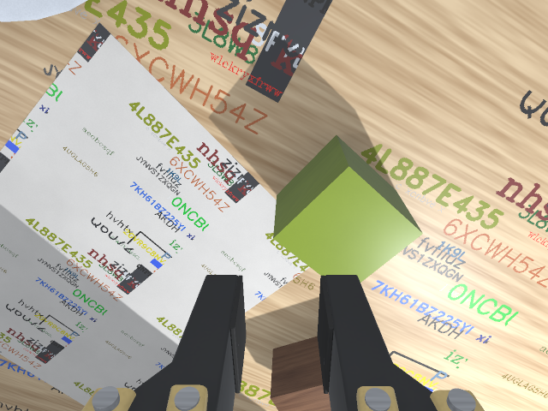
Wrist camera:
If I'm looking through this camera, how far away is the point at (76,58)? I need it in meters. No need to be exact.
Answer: About 0.22 m.
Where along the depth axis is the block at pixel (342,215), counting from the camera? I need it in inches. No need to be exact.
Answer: Depth: 8 in.
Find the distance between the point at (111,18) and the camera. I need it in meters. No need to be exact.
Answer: Its depth is about 0.21 m.
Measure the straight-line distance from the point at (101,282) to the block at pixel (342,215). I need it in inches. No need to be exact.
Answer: Somewhere around 8 in.
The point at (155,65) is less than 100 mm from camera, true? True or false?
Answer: false
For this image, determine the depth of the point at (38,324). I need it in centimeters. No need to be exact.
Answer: Approximately 32 cm.
